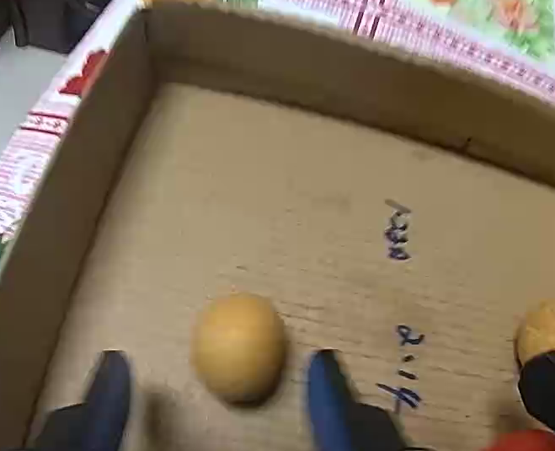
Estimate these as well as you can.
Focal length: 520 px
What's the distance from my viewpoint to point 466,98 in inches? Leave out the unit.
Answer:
7.0
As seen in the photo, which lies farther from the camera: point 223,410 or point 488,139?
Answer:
point 488,139
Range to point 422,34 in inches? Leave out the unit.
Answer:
9.2
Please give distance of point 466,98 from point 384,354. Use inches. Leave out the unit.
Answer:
3.8
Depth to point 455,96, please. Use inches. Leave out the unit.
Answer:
7.0
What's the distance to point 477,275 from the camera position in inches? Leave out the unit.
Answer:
6.9
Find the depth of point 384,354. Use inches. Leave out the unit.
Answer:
6.1
